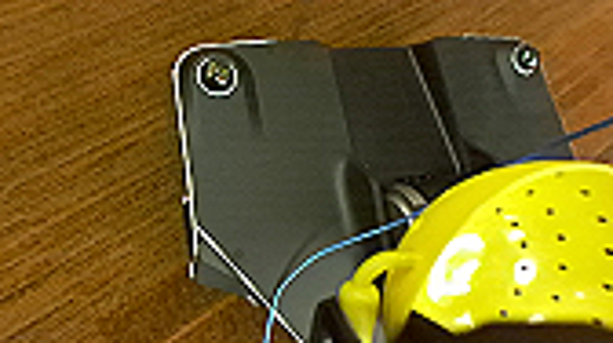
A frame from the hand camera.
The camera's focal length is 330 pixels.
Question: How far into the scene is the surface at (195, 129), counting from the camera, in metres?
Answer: Estimated at 0.415 metres.

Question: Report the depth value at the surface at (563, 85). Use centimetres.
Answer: It's roughly 102.5 centimetres from the lens.

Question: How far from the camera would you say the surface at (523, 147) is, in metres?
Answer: Looks like 0.568 metres.

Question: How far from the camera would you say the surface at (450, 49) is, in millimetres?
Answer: Maybe 569 millimetres.

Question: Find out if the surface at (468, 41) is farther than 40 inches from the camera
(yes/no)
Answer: no

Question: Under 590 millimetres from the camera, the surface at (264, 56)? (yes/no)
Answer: yes

